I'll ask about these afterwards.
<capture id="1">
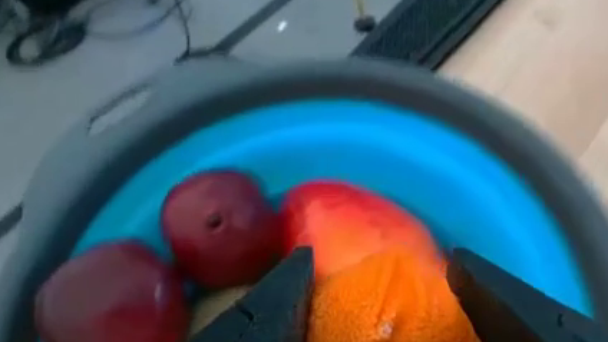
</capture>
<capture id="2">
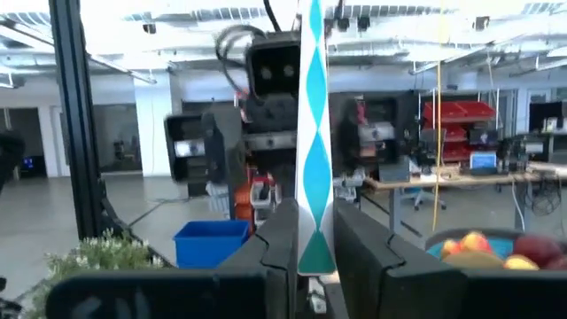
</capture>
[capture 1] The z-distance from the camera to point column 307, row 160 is 21cm.
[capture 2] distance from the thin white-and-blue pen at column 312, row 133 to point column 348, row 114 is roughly 11cm
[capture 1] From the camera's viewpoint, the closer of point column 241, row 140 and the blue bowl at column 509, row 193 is the blue bowl at column 509, row 193.
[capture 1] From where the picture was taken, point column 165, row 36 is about 198cm away.
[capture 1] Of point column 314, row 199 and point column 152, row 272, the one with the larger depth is point column 314, row 199.
